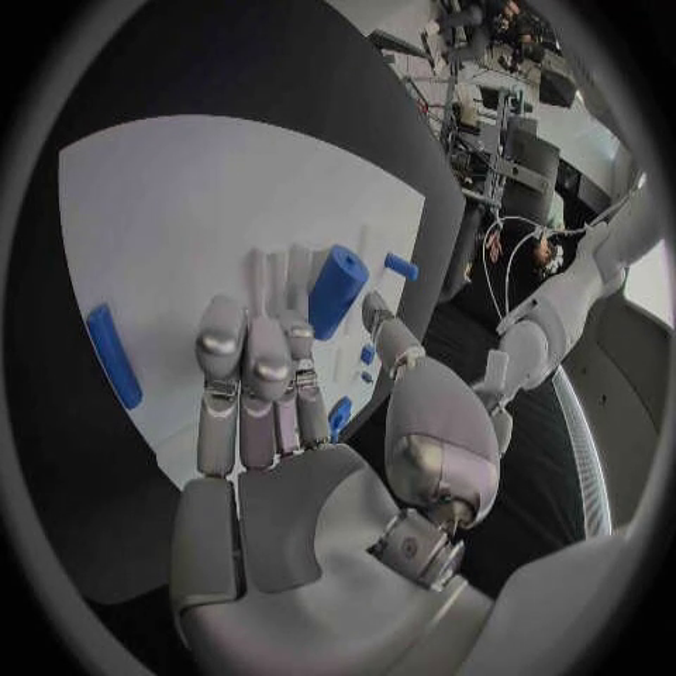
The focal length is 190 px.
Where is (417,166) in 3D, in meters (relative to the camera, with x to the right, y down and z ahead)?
(0.118, -0.190, 0.209)

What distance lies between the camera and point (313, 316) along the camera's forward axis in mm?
159

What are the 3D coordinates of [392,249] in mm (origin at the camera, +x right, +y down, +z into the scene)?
(79, -92, 234)

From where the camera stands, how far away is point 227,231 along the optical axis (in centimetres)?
9.4

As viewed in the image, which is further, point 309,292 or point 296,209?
point 309,292

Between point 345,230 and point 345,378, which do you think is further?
point 345,378

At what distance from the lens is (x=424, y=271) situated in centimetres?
39.5

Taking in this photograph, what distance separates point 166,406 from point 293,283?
0.123 m

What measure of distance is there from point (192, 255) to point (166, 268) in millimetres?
16

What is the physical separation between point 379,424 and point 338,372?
0.425m

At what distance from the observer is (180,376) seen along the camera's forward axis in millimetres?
104

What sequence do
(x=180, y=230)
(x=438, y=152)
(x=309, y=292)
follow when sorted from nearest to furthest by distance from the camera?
(x=180, y=230)
(x=309, y=292)
(x=438, y=152)

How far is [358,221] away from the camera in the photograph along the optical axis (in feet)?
0.551

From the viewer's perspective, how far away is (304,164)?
0.355 feet

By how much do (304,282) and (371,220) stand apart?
3.58 inches

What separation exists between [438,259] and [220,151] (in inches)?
20.57

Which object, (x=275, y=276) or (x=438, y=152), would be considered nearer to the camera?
(x=275, y=276)

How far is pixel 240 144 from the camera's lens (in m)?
0.077

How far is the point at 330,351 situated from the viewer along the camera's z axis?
0.224 meters

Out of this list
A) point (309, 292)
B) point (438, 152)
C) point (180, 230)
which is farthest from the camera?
point (438, 152)

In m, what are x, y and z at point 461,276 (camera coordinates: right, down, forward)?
(1.062, -0.399, 1.329)

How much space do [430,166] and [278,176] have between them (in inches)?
10.50

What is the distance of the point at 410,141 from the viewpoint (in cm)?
17.6
